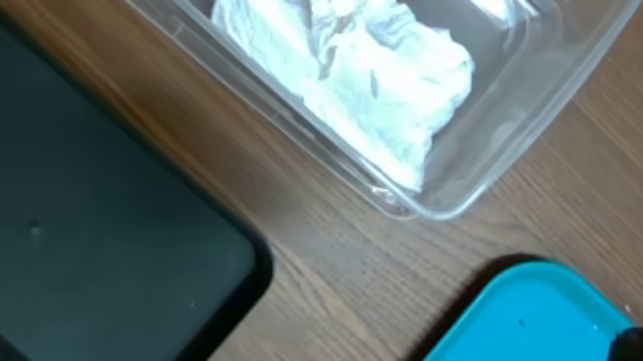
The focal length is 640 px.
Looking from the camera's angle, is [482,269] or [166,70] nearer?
[166,70]

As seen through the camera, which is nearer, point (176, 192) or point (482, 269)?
point (176, 192)

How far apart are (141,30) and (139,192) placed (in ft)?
0.349

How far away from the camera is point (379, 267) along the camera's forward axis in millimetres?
439

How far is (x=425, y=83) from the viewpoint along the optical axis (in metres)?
0.385

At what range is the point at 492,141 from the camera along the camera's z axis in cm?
37.0

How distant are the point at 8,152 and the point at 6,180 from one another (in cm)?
1.8

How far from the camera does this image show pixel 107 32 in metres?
0.411

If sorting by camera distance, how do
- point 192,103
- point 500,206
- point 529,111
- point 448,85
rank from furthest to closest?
point 500,206 > point 192,103 > point 448,85 > point 529,111

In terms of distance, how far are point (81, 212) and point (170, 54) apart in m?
0.117

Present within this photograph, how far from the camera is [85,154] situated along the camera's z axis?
0.409 metres

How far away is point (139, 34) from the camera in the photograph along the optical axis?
414 mm

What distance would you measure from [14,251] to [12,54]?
12.6cm

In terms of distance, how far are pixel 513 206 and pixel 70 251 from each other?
0.979 ft

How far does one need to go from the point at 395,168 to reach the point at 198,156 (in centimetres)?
13.4

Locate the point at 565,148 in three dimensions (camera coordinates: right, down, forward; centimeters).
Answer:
(17.2, -2.3, 45.6)

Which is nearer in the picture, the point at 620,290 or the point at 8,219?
the point at 8,219

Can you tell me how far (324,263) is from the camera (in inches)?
17.09

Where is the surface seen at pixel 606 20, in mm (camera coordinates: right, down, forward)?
(158, -89, 353)

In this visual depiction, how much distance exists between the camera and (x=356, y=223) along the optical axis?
0.436 meters

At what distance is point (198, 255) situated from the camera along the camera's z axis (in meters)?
0.421

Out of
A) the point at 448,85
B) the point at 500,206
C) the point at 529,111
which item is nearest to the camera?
the point at 529,111

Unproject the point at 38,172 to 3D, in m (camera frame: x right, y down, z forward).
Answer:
(-0.182, -0.005, 0.406)
